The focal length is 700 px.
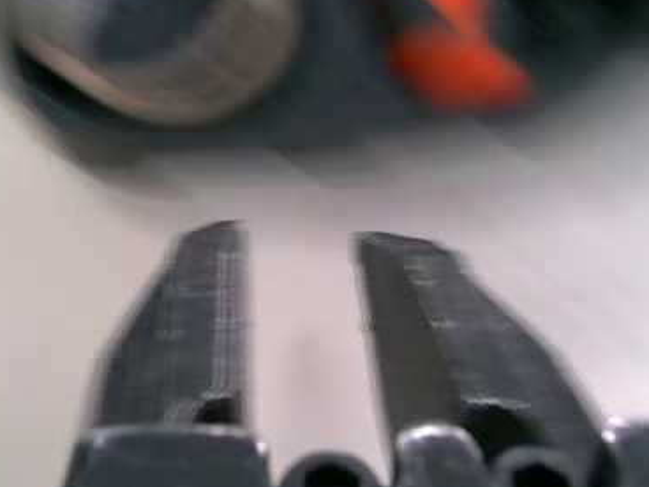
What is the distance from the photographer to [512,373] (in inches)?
2.73

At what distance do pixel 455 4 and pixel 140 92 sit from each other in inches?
2.42

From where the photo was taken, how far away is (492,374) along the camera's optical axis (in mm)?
69

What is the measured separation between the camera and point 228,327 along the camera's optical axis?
0.234 feet

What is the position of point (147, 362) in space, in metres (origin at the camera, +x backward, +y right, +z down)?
(-0.066, -0.017, 0.012)

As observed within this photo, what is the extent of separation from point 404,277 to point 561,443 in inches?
1.07

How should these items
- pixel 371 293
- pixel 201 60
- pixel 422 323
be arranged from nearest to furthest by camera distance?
1. pixel 422 323
2. pixel 371 293
3. pixel 201 60

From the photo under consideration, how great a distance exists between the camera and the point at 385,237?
10.6 centimetres

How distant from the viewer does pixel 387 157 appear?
14.0cm

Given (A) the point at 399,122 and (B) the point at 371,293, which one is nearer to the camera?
(B) the point at 371,293

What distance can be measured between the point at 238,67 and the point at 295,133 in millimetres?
17

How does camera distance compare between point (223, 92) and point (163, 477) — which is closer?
point (163, 477)

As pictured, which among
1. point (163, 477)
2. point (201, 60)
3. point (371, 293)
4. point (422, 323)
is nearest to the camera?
point (163, 477)

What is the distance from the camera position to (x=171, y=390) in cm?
6.3

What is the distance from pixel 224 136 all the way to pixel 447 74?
45 mm

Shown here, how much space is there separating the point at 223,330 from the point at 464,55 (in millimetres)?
86

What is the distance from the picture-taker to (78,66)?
126mm

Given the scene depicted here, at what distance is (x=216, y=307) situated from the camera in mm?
74

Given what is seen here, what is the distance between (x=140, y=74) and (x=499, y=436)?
0.302 ft

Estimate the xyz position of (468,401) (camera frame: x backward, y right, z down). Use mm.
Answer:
(-66, 13, 15)

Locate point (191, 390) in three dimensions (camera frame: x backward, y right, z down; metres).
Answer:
(-0.063, -0.012, 0.013)

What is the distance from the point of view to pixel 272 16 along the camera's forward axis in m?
0.128

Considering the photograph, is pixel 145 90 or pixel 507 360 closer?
pixel 507 360
